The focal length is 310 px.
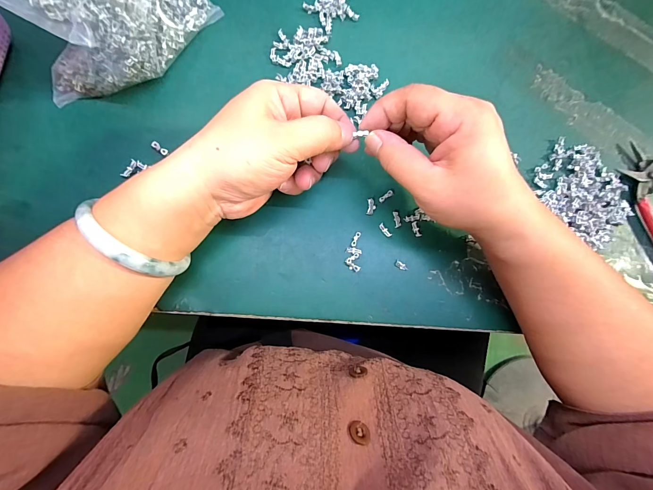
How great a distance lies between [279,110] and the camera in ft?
0.616

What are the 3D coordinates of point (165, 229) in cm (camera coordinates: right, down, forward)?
(-9.3, -0.9, 17.9)

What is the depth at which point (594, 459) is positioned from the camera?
20.2 cm

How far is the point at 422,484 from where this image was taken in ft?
0.489

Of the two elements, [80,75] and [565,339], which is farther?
[80,75]

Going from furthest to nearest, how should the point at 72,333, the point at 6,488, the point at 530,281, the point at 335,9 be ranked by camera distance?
1. the point at 335,9
2. the point at 530,281
3. the point at 72,333
4. the point at 6,488

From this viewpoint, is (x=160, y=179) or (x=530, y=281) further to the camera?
(x=530, y=281)

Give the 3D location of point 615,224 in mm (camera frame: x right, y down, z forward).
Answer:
(255, -18, 275)

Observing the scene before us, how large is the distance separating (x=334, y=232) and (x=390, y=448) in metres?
0.150

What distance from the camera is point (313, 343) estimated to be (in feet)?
1.267

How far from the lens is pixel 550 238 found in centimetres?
19.0

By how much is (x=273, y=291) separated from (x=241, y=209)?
0.241 feet

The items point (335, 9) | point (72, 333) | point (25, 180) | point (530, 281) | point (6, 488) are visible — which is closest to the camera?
point (6, 488)

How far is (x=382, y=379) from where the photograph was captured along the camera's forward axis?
21.1cm

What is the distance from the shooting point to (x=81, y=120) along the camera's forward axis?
0.807ft

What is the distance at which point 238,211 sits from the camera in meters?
0.200

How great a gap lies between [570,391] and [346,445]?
0.175 meters

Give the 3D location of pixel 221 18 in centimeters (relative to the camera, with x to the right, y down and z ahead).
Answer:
(-9.0, -19.5, 26.7)

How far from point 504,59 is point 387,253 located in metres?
0.215

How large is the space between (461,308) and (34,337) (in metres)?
0.283

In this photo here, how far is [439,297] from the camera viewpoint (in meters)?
0.256

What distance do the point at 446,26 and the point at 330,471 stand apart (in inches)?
14.11
